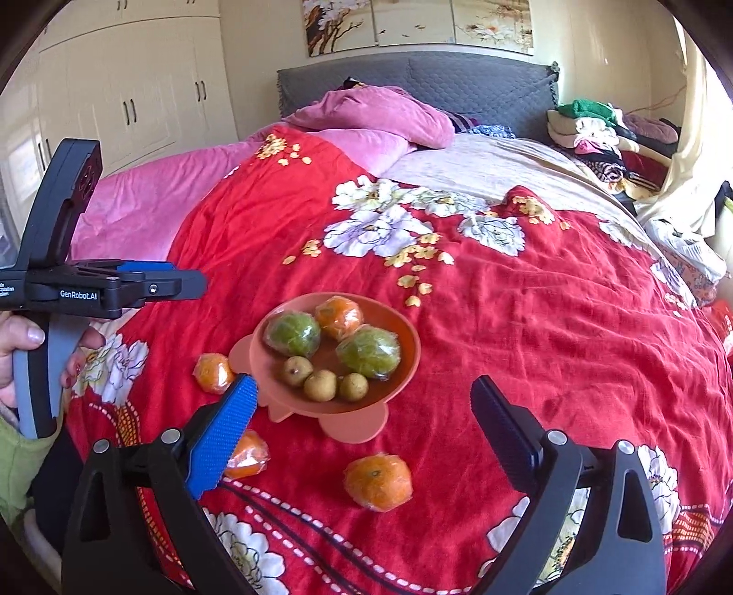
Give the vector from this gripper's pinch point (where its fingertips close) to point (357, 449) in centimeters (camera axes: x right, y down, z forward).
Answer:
(-0.5, 7.0, 5.4)

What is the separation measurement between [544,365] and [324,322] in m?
0.20

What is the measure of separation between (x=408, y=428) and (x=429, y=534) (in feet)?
0.27

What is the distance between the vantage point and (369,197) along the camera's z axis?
0.52 m

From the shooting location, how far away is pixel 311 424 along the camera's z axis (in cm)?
19.9

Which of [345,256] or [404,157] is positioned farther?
[404,157]

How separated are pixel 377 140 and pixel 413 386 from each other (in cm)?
70.3

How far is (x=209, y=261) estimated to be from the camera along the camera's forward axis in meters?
0.39

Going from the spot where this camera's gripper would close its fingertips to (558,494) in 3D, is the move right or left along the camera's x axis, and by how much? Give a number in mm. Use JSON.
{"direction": "right", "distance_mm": 46}

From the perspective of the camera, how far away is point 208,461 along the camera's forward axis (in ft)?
0.22

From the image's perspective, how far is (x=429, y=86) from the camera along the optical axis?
1.48 metres

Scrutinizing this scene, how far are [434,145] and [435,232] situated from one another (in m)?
0.76

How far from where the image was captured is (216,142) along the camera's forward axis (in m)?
2.14

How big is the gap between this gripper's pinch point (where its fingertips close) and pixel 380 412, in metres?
0.07

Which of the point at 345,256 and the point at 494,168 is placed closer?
the point at 345,256

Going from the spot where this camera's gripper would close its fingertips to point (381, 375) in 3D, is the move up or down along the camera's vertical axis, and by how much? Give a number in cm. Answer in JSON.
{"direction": "down", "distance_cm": 2.1}

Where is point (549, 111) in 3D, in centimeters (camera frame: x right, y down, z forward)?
(124.6, -127.5, 124.4)

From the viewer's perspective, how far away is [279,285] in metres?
0.32

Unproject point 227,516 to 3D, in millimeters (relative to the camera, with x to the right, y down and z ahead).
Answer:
(-98, 156, 141)

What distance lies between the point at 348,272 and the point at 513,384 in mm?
223

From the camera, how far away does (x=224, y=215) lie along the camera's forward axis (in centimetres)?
39.1

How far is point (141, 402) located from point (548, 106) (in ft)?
7.51

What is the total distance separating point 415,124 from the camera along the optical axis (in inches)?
32.68

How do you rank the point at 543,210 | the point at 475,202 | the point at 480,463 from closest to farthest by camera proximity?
1. the point at 480,463
2. the point at 543,210
3. the point at 475,202

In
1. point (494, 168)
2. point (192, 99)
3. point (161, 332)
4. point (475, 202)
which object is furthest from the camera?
point (192, 99)

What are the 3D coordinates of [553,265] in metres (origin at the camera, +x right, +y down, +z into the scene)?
(0.256, -0.049, 0.314)

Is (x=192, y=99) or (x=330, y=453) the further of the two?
(x=192, y=99)
